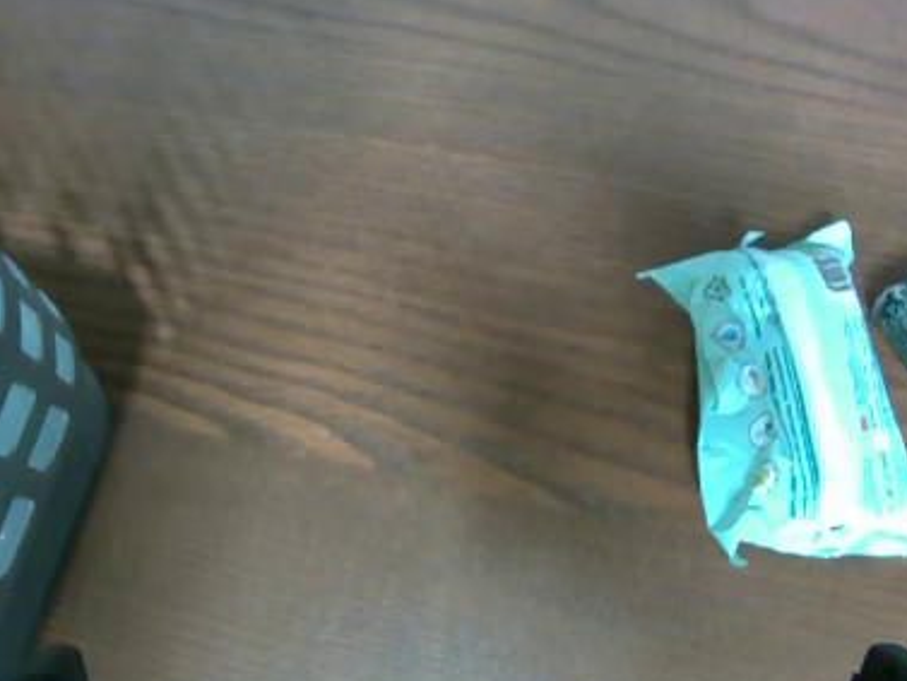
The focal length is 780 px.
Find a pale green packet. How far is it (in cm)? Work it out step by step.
Position in the image: (809, 489)
Opposite edges: (743, 244), (825, 556)
Span in the image = sqrt((825 - 743)**2 + (556 - 244)**2) = 323 px
True span ~ 10.9 cm
Depth = focal length * true span / span in the image = 780 * 10.9 / 323 = 26.3 cm
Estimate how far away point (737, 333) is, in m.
0.266
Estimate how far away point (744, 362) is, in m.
0.265
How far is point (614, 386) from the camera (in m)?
0.300
